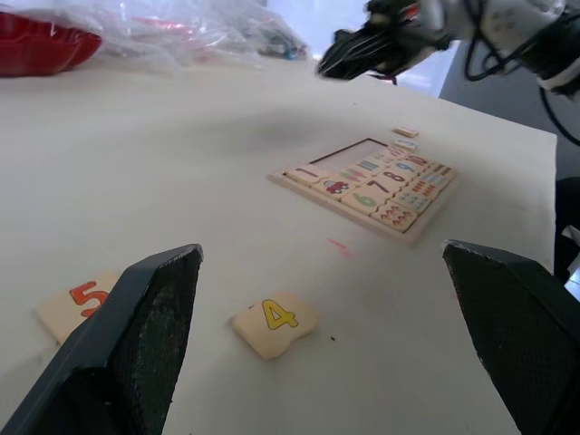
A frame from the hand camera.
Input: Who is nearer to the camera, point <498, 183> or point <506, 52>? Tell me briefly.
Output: Point <506, 52> sits closer.
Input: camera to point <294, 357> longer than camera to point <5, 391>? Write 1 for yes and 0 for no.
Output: 1
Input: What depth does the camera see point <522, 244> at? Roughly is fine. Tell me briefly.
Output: Somewhere near 0.29 m.
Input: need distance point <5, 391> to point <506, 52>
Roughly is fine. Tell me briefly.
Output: Around 0.44 m, point to point.
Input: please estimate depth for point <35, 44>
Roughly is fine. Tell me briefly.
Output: About 0.40 m from the camera.
